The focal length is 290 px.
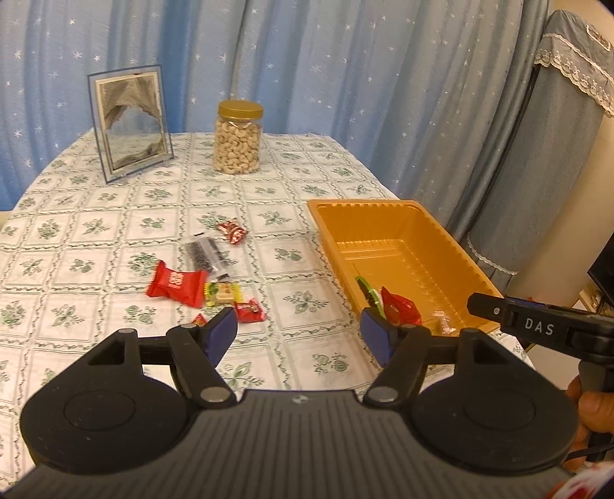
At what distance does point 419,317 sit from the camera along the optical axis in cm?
30.9

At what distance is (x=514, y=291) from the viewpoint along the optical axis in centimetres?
131.8

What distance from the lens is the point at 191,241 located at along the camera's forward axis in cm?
37.4

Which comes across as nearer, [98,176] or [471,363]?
[471,363]

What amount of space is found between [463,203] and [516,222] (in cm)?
32.1

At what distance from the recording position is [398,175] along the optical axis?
1041mm

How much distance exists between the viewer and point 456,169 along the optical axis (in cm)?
117.6

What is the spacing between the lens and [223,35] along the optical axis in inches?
23.22

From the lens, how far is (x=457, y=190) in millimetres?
1230

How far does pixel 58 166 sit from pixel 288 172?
564 mm

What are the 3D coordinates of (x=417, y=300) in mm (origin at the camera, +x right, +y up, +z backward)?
(168, -82, -380)

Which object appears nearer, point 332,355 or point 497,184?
point 332,355

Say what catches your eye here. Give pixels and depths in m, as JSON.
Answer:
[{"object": "counter", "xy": [115, 215], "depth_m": 0.398}]

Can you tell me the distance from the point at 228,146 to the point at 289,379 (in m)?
0.445

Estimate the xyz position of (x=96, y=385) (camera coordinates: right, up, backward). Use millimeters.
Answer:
(-52, -37, -53)

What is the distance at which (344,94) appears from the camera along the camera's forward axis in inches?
33.89

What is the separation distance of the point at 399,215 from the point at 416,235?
0.045 metres

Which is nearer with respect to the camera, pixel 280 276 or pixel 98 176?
pixel 280 276
